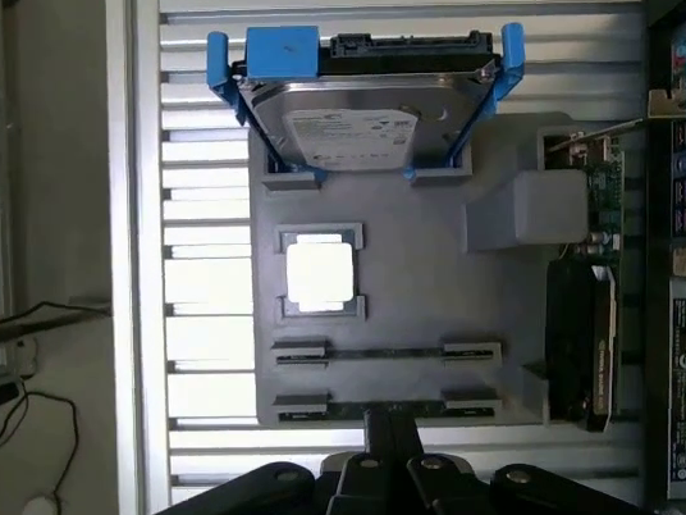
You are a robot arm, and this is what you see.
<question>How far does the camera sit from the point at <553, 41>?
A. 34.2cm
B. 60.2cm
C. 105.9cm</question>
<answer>A.</answer>
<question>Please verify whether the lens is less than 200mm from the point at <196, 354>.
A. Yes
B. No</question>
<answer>B.</answer>
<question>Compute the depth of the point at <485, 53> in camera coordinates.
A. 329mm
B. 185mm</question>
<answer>B.</answer>
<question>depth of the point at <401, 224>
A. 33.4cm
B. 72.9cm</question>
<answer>A.</answer>
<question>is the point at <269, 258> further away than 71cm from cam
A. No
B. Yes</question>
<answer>A.</answer>
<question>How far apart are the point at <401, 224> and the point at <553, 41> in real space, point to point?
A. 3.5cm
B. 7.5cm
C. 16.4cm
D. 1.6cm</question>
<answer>C.</answer>
